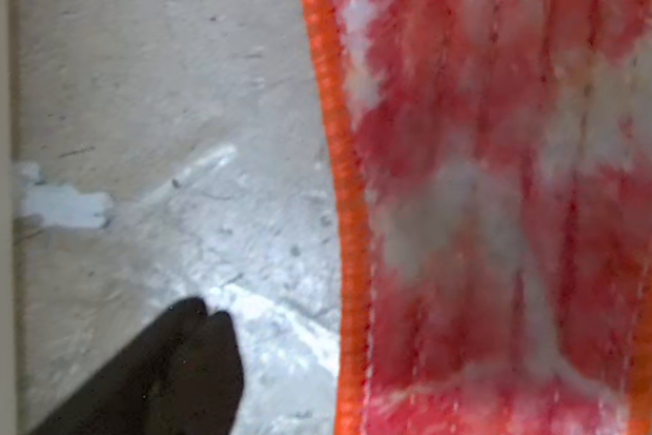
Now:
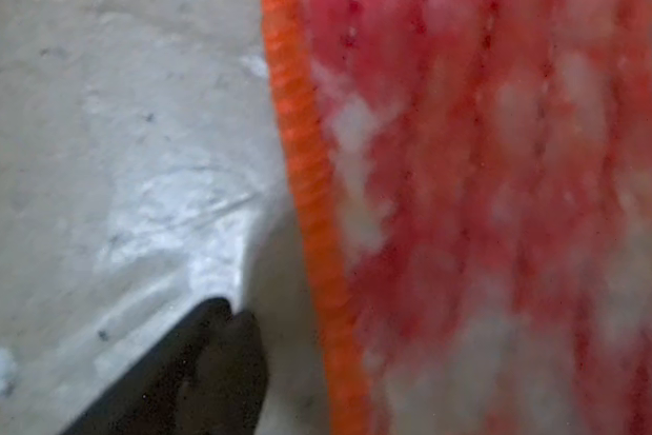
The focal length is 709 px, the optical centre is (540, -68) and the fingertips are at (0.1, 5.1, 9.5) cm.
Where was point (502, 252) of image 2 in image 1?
[467, 111]
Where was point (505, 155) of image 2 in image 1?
[469, 38]
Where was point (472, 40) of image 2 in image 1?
out of view
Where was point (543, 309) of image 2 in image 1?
[497, 156]
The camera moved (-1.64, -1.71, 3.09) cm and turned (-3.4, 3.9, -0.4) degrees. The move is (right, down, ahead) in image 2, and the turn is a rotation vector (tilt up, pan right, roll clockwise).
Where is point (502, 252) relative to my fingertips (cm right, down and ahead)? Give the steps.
Same point in image 1: (467, 111)
Lens distortion: small
Without the rotation = (467, 111) rotated by (3.4, -3.9, 0.4) degrees = (418, 68)
Shift in y = 68 - 252 = -184 px
Pixels from centre = 68 - (-68) = 136 px
Depth = (focal length * move down - pixels from centre * move ahead) / shift = (709 * (-1.71) - 136 * 3.09) / (-184) = (-1212.39 - 420.24) / (-184) = -1632.63 / (-184) = 8.9 cm
Right of the camera ≈ -0.5 cm
Down from the camera ≈ 3.7 cm
Offset = (right, down, depth) - fingertips = (-0.5, 3.7, 8.9) - (0.1, 5.1, 9.5) = (-0.6, -1.4, -0.6) cm
Between the fingers? maybe
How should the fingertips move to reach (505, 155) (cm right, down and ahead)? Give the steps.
Same point in image 1: (469, 38)
Lens distortion: small
Without the rotation = (469, 38) rotated by (3.4, -3.9, 0.4) degrees = (420, -5)
Shift in y = -5 - 155 = -160 px
Pixels from centre = -5 - (-68) = 63 px
Depth = (focal length * move down - pixels from centre * move ahead) / shift = (709 * (-1.71) - 63 * 3.09) / (-160) = (-1212.39 - 194.67) / (-160) = -1407.06 / (-160) = 8.8 cm
Right of the camera ≈ -0.4 cm
Down from the camera ≈ 2.6 cm
Offset = (right, down, depth) - fingertips = (-0.4, 2.6, 8.8) - (0.1, 5.1, 9.5) = (-0.5, -2.5, -0.7) cm
Between the fingers? no
